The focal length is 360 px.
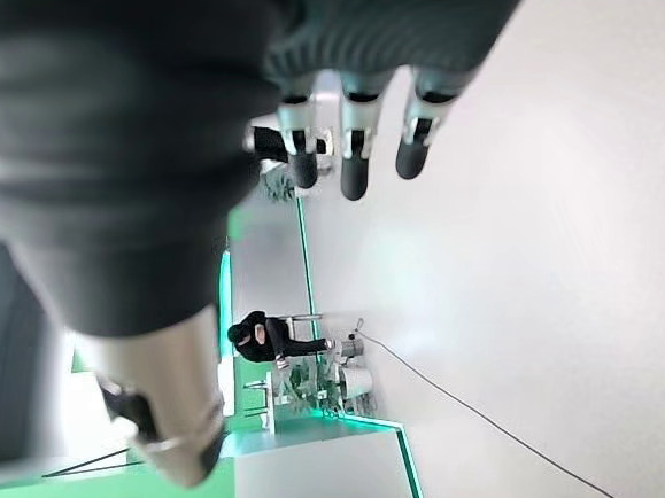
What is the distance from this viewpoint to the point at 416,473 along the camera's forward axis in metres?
1.821

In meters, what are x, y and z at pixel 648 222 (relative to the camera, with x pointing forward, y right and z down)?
(0.724, 0.583, -0.048)

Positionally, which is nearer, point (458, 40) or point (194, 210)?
point (194, 210)

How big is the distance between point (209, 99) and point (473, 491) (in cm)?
163.3

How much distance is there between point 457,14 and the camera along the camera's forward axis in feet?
0.300

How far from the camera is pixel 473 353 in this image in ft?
4.256

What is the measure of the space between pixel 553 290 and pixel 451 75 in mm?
992

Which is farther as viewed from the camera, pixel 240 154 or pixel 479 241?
pixel 479 241

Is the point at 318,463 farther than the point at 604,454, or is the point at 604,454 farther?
the point at 318,463

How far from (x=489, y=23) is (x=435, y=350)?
1.611m

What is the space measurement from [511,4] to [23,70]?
0.101 m

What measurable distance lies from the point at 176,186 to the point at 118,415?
0.255 feet

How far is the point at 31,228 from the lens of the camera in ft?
0.218

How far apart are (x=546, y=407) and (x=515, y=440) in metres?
0.190

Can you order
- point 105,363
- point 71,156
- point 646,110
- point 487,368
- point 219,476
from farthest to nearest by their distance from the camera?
point 219,476, point 487,368, point 646,110, point 105,363, point 71,156

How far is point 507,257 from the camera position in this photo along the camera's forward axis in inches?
44.11

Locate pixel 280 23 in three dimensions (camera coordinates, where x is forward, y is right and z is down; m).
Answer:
(0.073, -0.010, -0.043)

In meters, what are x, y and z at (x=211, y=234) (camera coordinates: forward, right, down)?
(0.081, -0.027, -0.003)

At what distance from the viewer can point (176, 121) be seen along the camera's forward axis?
0.063 m

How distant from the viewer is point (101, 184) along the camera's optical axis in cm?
6.3

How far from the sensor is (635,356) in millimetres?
745

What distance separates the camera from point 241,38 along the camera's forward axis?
6.4cm

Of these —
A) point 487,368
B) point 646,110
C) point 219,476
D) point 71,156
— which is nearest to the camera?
point 71,156
